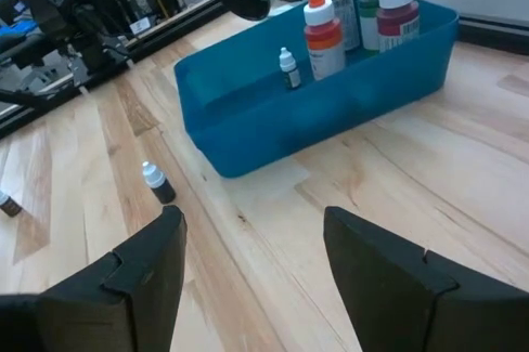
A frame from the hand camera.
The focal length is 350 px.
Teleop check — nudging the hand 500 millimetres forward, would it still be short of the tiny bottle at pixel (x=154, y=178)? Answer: no
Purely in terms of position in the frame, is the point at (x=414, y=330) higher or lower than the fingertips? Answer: The point at (x=414, y=330) is lower in the frame.
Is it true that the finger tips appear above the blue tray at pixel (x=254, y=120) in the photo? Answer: No.
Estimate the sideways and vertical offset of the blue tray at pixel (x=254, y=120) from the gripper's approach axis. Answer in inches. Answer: In the end effector's frame, pointing the fingers straight at the blue tray at pixel (x=254, y=120) calls for a shift of 0.7 inches right and 0.8 inches down.
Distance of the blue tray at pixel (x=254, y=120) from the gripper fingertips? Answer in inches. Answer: The blue tray at pixel (x=254, y=120) is 8.0 inches away.
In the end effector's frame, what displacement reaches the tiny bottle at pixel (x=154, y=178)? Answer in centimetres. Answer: Using the gripper's own axes, the move from the fingertips to the tiny bottle at pixel (x=154, y=178) is 7.6 centimetres left, 8.2 centimetres down and 21.7 centimetres forward.
